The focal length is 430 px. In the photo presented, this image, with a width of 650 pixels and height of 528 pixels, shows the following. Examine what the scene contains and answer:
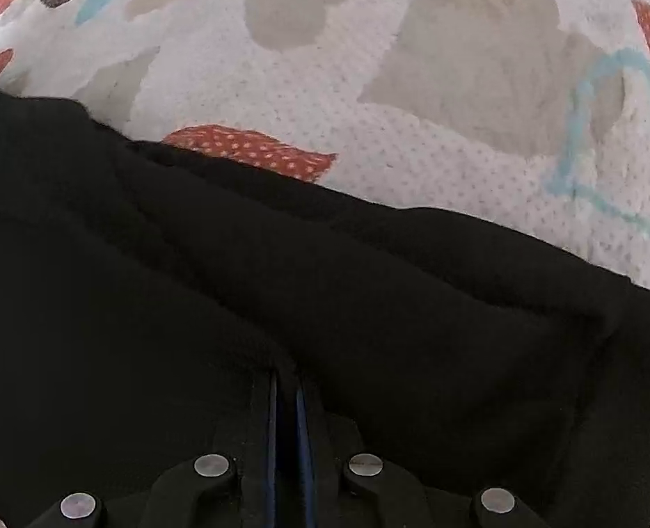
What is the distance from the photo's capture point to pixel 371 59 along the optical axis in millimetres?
176

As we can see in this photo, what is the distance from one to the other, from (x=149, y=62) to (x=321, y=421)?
214 millimetres

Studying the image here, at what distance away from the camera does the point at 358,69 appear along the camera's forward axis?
0.175m

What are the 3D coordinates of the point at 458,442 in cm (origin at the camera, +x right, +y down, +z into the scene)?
(4.1, 5.3, 11.7)

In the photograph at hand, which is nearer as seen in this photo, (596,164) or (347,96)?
(596,164)

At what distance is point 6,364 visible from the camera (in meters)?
0.166

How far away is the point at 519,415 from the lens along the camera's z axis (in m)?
0.116

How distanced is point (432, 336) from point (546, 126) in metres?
0.101

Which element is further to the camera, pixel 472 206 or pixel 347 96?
pixel 347 96

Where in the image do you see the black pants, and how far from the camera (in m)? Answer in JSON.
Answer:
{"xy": [214, 318], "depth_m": 0.142}

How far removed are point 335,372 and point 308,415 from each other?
1.19 inches

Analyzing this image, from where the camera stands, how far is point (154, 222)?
157 mm

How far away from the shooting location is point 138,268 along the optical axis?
0.154 meters

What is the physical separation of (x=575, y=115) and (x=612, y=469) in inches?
5.34

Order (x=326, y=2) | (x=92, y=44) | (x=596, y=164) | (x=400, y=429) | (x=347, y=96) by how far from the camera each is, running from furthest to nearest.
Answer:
(x=92, y=44), (x=326, y=2), (x=347, y=96), (x=596, y=164), (x=400, y=429)

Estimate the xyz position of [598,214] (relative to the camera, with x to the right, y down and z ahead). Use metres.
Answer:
(0.104, -0.018, 0.137)

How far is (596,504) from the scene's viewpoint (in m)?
0.101

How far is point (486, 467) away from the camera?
0.114m
